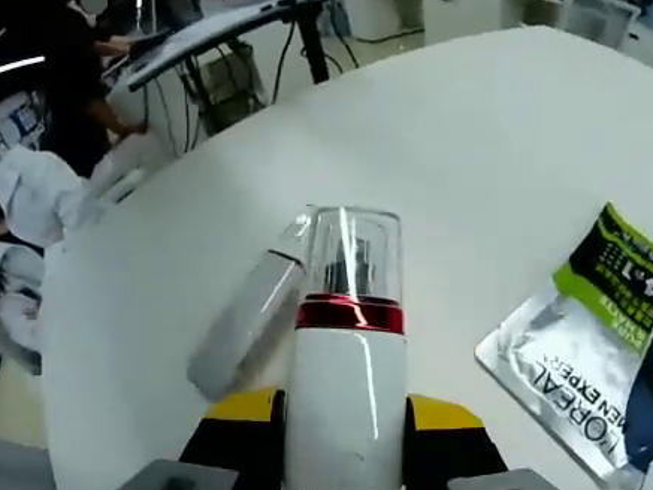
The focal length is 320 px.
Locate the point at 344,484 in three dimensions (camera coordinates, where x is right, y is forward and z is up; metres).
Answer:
(0.004, 0.071, -0.068)

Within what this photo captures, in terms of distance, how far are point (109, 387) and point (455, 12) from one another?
8.807 ft

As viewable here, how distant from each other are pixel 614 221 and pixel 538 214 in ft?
0.210

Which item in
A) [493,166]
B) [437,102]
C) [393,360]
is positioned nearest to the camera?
[393,360]

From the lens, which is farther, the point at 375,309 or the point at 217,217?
the point at 217,217

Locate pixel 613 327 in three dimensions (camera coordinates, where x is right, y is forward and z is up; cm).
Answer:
(15.2, 11.1, -4.4)

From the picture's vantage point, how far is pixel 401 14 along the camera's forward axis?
2.645 meters

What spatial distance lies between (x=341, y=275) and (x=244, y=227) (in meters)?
0.153

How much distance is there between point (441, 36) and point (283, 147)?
2.550m

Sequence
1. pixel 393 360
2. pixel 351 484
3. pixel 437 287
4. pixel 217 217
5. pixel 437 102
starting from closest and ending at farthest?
pixel 351 484, pixel 393 360, pixel 437 287, pixel 217 217, pixel 437 102

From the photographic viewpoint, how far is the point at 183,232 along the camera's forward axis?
259 millimetres

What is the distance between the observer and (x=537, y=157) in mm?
214

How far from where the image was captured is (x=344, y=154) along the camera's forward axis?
0.891 feet

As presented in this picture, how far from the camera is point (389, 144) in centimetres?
26.7

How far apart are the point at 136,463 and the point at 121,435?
0.96 inches

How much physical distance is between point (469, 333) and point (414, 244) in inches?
2.65

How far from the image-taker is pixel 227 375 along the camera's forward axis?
14.0 centimetres

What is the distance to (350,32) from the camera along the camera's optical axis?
2.948m

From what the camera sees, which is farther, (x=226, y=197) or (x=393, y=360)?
(x=226, y=197)

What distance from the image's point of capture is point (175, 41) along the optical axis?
0.394 meters

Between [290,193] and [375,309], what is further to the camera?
[290,193]

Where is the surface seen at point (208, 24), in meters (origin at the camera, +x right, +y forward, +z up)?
(-0.192, 0.381, 0.344)

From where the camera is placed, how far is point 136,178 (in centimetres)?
69.8
